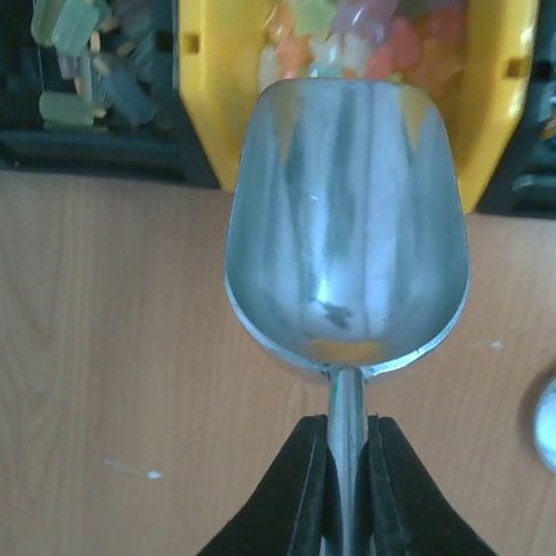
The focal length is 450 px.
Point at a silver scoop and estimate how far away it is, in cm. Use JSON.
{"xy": [348, 263], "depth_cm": 11.6}
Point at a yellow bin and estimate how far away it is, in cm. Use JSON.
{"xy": [219, 31], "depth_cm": 16.6}
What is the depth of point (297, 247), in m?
0.116
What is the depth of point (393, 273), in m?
0.114
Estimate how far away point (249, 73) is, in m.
0.203
